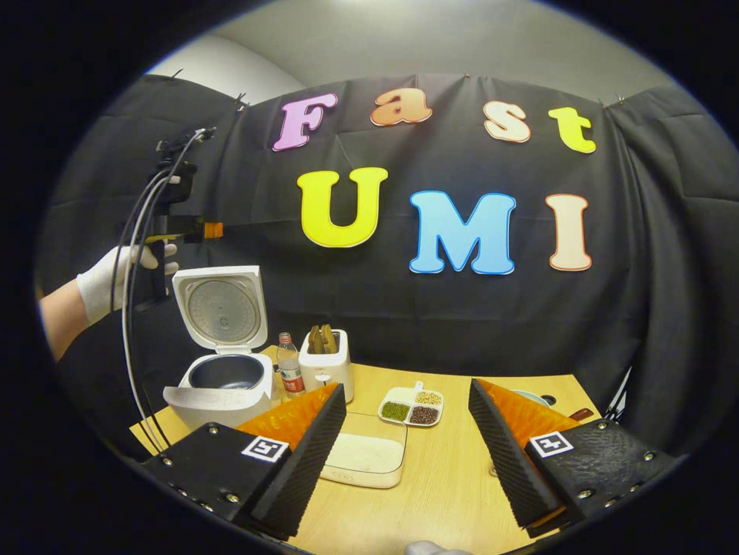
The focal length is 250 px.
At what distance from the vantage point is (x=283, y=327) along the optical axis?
3.099 ft

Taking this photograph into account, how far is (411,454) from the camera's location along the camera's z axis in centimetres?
38.9

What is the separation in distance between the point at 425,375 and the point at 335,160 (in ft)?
2.96

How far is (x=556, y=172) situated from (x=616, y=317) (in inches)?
25.06

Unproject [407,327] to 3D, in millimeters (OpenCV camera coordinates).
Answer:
(128, 193, 822)

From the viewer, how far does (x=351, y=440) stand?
0.44m

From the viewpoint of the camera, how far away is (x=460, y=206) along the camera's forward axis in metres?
0.73

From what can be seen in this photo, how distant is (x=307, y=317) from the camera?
91.5 centimetres

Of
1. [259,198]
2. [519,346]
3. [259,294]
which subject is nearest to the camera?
[259,294]

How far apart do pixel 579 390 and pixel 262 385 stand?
2.837 feet

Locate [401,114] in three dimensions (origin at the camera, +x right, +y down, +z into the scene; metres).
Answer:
(0.094, -0.709, 0.753)

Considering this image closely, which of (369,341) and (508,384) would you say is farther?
(369,341)

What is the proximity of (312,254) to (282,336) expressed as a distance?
0.40 m

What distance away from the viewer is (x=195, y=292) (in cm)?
49.2

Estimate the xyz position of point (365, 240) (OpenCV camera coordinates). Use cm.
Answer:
(-1.6, -13.9, 82.3)

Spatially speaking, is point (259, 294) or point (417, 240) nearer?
point (259, 294)

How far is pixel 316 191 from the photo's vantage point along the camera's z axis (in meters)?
0.84

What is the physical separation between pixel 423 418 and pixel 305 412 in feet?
1.73

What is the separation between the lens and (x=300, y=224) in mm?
881

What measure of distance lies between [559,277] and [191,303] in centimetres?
108.5

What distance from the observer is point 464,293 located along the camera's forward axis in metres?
0.76

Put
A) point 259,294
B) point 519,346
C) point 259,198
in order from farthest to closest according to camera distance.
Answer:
point 259,198
point 519,346
point 259,294
